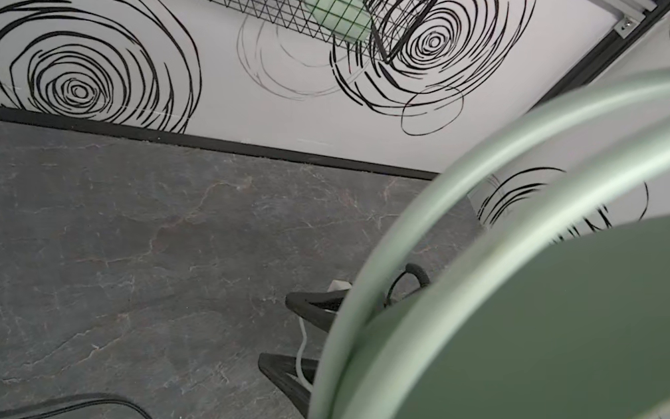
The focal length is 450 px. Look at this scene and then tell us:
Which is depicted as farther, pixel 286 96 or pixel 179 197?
pixel 286 96

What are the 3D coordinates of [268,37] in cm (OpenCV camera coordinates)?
(-9.0, -21.9, 59.5)

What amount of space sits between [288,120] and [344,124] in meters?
0.102

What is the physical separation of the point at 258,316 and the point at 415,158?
0.486 m

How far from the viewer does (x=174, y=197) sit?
58.0cm

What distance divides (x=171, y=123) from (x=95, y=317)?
301mm

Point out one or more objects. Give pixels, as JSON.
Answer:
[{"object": "headband", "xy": [663, 337]}, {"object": "mint headphones", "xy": [593, 337]}]

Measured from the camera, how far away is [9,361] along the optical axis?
0.404 meters

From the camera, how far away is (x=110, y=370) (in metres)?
0.440

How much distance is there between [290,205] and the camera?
2.207 ft

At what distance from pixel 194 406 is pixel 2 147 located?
351 mm

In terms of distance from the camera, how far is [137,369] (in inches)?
17.80

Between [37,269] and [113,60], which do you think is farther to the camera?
[113,60]

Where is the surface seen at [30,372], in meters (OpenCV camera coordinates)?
(-0.278, 0.138, 0.408)

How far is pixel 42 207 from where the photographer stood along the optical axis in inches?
19.25

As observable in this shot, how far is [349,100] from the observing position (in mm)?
725

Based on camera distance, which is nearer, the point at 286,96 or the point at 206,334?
the point at 206,334

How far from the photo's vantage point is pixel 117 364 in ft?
1.465
